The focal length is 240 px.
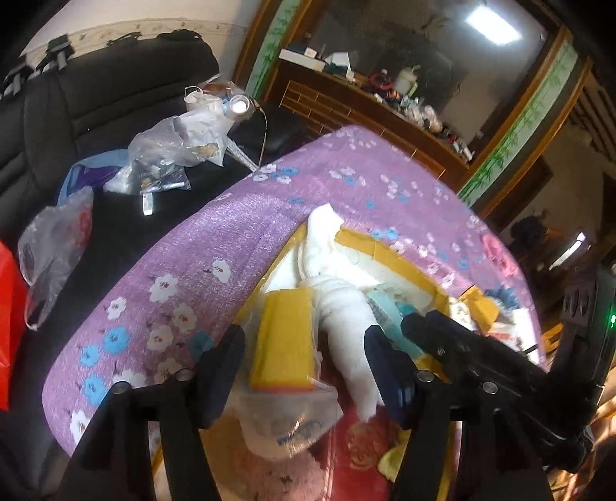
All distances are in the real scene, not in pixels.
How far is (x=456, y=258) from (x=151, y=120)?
103.2 cm

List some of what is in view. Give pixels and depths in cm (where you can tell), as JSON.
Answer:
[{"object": "yellow sponge", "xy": [285, 339], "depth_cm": 11.7}, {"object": "wooden cabinet", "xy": [347, 96], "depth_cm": 91.1}, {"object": "rolled white towel", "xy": [339, 297], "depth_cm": 16.2}, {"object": "black sofa", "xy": [116, 100]}, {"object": "gold-edged box", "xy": [386, 250], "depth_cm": 22.5}]

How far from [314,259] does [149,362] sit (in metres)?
0.145

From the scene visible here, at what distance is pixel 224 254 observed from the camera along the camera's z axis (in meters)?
0.187

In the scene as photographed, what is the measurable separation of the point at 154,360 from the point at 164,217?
55.5cm

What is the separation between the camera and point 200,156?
70.2 centimetres

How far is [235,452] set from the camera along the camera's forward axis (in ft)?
0.314

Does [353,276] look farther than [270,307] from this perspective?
Yes

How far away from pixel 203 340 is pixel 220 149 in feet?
2.671

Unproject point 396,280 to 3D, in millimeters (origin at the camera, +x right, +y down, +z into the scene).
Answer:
(98, 16, 238)

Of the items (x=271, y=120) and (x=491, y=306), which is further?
(x=271, y=120)

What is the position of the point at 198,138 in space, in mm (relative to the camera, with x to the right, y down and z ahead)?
(-377, -453, 695)

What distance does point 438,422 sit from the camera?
0.162 ft

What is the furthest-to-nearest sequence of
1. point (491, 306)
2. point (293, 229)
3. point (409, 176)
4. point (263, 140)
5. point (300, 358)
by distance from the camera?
1. point (263, 140)
2. point (409, 176)
3. point (491, 306)
4. point (293, 229)
5. point (300, 358)

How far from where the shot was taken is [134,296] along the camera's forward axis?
0.137m

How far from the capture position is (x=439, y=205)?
494 millimetres

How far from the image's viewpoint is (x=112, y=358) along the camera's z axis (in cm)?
10.7

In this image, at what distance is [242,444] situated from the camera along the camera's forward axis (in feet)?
0.329
